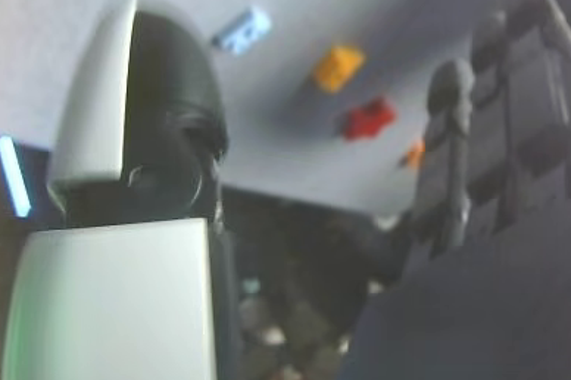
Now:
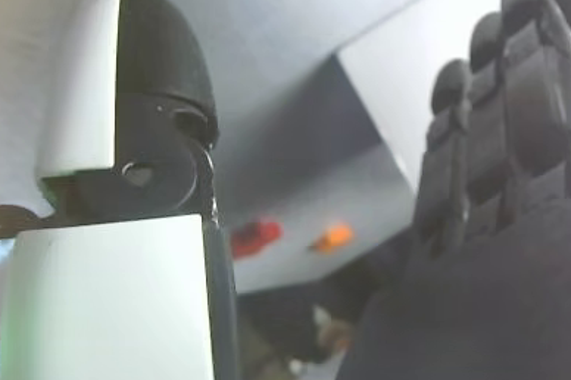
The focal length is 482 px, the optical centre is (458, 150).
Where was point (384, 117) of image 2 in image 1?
out of view
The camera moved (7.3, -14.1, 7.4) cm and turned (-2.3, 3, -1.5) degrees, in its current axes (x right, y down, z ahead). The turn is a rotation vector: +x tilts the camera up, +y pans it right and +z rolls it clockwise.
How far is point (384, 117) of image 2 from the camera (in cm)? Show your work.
Same point in image 1: out of view, so can't triangulate
Depth by eye ≈ 24.6 cm
